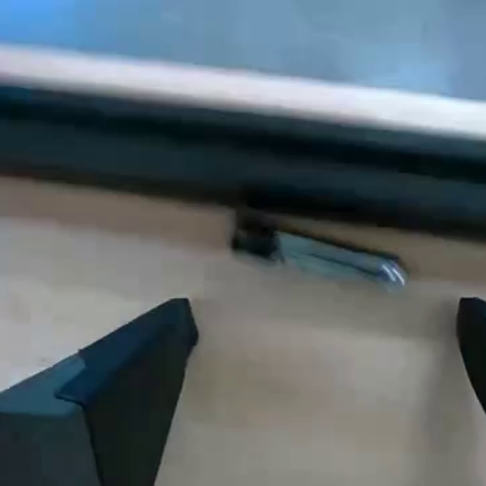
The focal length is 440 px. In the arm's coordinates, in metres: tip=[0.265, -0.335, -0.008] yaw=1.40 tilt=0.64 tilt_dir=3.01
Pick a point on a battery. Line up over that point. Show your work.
Battery: at (324, 257)
Spot straight below the gripper: (331, 318)
Error right in the image ≈ -0.003 m
Error up in the image ≈ 0.015 m
Image right, in the arm's axes = (cos(yaw), sin(yaw)) = (cos(1.40), sin(1.40)) = (0.170, 0.985)
Image up, in the arm's axes = (-sin(yaw), cos(yaw)) = (-0.985, 0.170)
Move = error right × image right + error up × image up = -0.003 × (0.170, 0.985) + 0.015 × (-0.985, 0.170) = (-0.015, 0.000) m
Target = tip + move = (0.265, -0.335) + (-0.015, 0.000) = (0.250, -0.335) m
Distance to move = √((-0.015)² + 0.000²) = 0.015 m
Lined up already (within 0.02 m)? 0.015 < 0.02, so yes
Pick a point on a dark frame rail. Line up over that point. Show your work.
Dark frame rail: at (265, 135)
Spot straight below the gripper: (331, 318)
Error right in the image ≈ -0.016 m
Error up in the image ≈ 0.040 m
Image right, in the arm's axes = (cos(yaw), sin(yaw)) = (cos(1.40), sin(1.40)) = (0.170, 0.985)
Image up, in the arm's axes = (-sin(yaw), cos(yaw)) = (-0.985, 0.170)
Move = error right × image right + error up × image up = -0.016 × (0.170, 0.985) + 0.040 × (-0.985, 0.170) = (-0.042, -0.009) m
Target = tip + move = (0.265, -0.335) + (-0.042, -0.009) = (0.223, -0.344) m
Distance to move = √((-0.042)² + (-0.009)²) = 0.043 m
Lined up already (within 0.02 m)? 0.043 ≥ 0.02, so no
